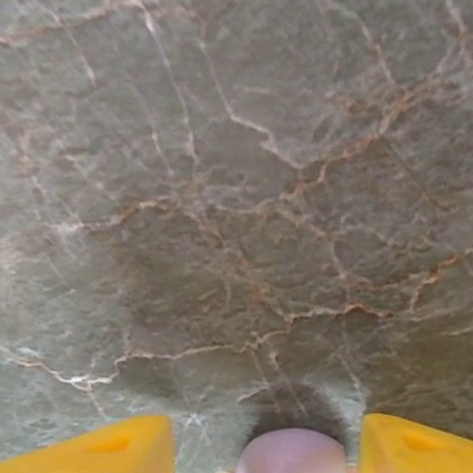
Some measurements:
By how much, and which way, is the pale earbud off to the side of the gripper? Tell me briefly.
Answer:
0.4cm to the right.
